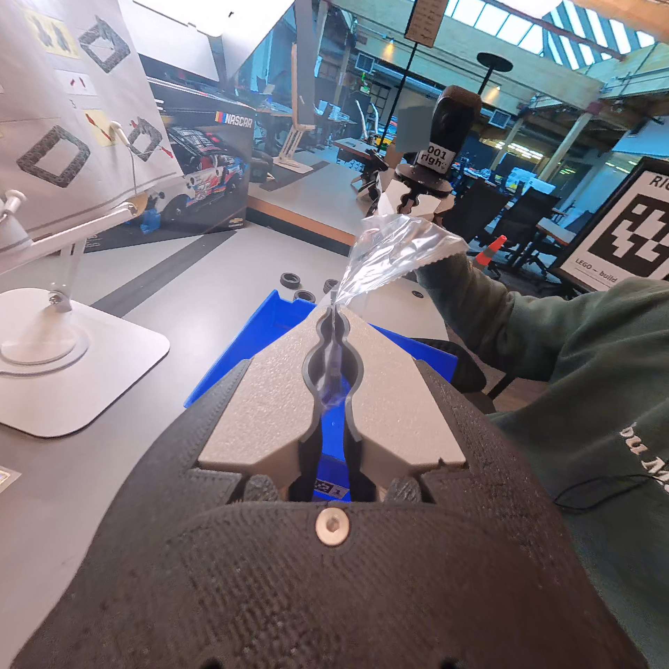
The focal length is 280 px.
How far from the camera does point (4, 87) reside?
8.26 inches

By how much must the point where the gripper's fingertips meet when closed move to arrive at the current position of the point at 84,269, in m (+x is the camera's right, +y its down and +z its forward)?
(-0.408, -0.092, 0.305)

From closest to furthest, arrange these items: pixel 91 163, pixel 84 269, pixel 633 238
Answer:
pixel 91 163 → pixel 84 269 → pixel 633 238

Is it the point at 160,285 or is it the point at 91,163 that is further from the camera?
the point at 160,285

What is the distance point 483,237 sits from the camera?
330.9 cm

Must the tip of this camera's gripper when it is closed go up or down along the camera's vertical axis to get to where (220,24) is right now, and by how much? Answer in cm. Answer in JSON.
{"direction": "up", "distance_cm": 56.6}

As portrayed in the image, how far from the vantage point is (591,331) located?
0.366 m

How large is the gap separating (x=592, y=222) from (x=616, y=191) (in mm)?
79

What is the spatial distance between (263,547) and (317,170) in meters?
1.573

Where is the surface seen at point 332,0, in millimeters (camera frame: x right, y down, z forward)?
(-33, -5670, 4770)

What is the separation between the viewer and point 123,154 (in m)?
0.325

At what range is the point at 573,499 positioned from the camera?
0.950 feet

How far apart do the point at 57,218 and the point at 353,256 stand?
0.274 m

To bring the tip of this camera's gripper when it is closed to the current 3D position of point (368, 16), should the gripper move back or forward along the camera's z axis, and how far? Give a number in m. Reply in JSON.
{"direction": "forward", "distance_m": 4.650}

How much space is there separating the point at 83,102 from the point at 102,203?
0.311 ft

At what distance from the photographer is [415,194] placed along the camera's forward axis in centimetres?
33.7

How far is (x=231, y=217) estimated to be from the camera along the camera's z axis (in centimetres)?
70.5

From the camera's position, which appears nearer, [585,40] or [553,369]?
[553,369]

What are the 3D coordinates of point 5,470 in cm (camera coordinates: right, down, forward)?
(-28.4, 11.8, 24.2)

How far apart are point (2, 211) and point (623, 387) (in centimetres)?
58.7

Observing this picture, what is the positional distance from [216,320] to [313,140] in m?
5.518

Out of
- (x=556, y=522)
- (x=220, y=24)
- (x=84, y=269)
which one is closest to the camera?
(x=556, y=522)

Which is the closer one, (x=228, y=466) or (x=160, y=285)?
(x=228, y=466)

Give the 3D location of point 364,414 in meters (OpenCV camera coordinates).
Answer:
(0.008, 0.022, 0.077)

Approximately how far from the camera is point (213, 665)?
1.45 inches

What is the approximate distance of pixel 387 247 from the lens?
154 millimetres

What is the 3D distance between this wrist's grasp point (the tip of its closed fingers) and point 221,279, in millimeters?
464
